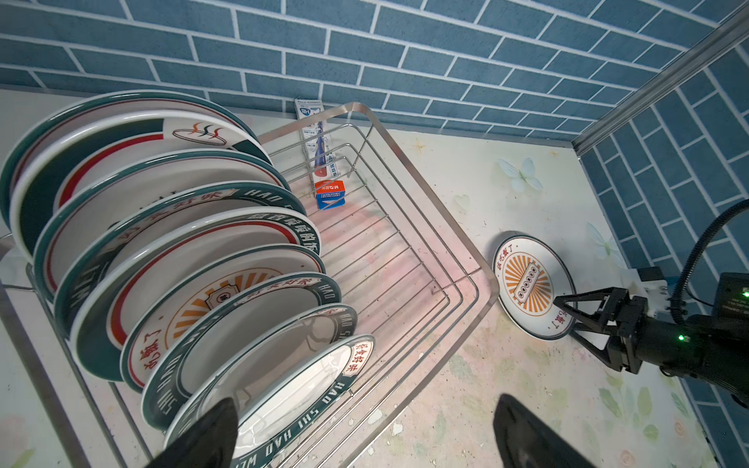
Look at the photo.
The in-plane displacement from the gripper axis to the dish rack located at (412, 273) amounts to 0.083 metres to the right and 0.131 metres down.
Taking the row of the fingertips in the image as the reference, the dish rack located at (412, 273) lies above it.
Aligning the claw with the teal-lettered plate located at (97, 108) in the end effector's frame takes 0.178 metres to the left and 0.092 metres up.
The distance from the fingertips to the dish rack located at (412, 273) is 0.347 metres.
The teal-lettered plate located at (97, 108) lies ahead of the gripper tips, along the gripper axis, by 0.143 metres.
